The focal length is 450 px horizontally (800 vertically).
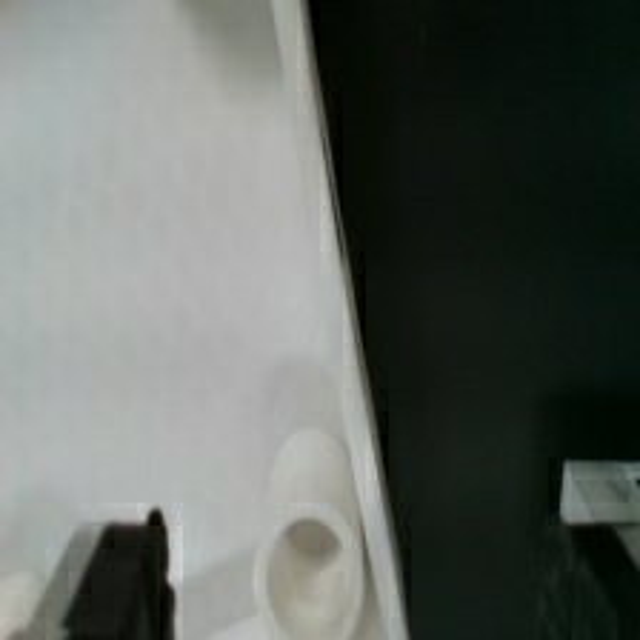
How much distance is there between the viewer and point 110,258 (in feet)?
0.484

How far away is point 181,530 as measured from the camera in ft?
0.545

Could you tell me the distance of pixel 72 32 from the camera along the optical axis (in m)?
0.134

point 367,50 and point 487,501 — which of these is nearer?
point 367,50

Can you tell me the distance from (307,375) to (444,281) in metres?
0.049

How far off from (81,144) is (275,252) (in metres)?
0.063

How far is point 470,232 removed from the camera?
0.145 meters

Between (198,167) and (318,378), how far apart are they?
0.179ft

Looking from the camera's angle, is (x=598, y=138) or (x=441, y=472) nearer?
(x=598, y=138)

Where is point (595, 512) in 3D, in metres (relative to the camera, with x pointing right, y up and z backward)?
(0.084, -0.035, -0.141)

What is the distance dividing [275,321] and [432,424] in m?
0.058

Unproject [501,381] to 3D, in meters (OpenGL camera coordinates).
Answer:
(0.060, -0.013, -0.154)

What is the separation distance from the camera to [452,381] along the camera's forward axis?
154 mm

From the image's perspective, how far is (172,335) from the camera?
15.2 centimetres

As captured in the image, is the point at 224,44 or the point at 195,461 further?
the point at 195,461

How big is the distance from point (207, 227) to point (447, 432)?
0.296ft

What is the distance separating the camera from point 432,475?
0.161 meters

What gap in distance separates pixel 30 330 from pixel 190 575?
0.073 meters

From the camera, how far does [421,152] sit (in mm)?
140

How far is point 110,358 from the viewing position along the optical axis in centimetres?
15.4

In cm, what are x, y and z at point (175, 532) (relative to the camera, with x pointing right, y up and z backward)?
(-5.5, -4.5, -16.6)
